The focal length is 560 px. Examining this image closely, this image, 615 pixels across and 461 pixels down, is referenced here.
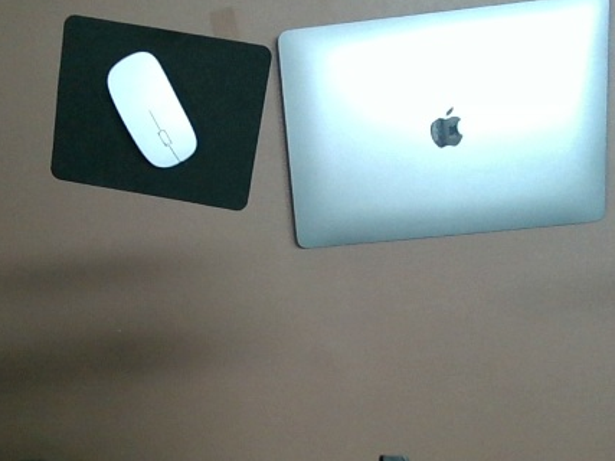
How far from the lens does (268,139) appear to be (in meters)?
0.559

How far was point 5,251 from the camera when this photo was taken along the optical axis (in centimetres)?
56.9

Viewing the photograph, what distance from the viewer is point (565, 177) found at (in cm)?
56.9

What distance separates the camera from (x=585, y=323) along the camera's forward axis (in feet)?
1.965

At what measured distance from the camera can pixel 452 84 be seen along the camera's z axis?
55.0 centimetres

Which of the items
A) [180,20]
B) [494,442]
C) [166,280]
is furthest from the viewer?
[494,442]

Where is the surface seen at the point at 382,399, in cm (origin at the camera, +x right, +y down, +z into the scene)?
(8.0, 18.4, 60.7)

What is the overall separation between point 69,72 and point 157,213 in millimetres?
164

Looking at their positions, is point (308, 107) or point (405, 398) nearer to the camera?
point (308, 107)

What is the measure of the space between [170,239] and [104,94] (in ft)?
0.524

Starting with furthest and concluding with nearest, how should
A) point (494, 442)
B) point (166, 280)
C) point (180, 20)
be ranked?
point (494, 442) → point (166, 280) → point (180, 20)

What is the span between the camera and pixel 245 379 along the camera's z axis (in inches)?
23.58

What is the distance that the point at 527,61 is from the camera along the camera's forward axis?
1.804ft

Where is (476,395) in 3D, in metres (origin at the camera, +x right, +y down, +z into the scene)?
(0.180, 0.177, 0.609)

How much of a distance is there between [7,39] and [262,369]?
0.427m

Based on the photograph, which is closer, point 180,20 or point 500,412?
point 180,20

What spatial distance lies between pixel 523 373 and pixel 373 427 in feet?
0.551

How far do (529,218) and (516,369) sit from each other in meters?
0.162

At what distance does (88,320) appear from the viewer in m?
0.583

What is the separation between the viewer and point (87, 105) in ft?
1.794

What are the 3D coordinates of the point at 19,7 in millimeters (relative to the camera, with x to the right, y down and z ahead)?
(-283, -219, 531)

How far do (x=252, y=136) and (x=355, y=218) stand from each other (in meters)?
0.131
